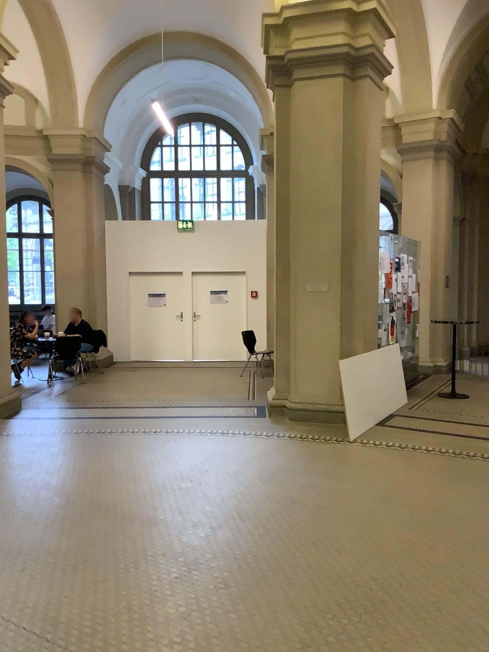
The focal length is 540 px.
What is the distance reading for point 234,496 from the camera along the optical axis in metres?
4.03

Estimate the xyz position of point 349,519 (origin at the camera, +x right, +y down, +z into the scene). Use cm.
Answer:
(69, 131, 363)

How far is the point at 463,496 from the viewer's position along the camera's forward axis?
4035mm

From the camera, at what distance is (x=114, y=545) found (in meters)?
3.27

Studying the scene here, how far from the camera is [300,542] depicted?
3.30 metres

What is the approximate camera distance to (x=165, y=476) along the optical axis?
4.47 meters

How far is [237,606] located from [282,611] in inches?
8.9

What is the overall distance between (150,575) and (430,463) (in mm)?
2816

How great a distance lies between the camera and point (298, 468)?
4.64 m

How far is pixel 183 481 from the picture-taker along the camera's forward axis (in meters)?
4.35

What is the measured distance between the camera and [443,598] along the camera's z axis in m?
2.70

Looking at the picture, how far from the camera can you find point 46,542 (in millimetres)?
3305

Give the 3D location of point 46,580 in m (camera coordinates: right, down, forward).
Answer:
(-1.06, 1.36, 2.87)

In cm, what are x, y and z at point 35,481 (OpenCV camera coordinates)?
(-169, 126, 436)
